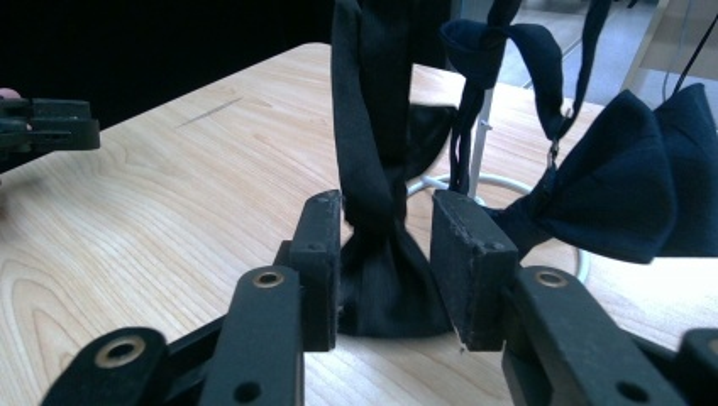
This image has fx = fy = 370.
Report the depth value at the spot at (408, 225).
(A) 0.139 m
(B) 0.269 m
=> (B)
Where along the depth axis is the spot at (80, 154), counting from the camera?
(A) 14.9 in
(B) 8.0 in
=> (A)
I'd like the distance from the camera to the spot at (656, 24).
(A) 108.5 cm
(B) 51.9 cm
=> (A)
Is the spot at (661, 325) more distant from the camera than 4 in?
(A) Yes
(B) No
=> (A)
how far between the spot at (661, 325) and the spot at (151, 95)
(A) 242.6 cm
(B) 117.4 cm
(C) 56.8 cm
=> (B)
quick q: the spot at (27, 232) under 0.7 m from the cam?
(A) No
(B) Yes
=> (B)
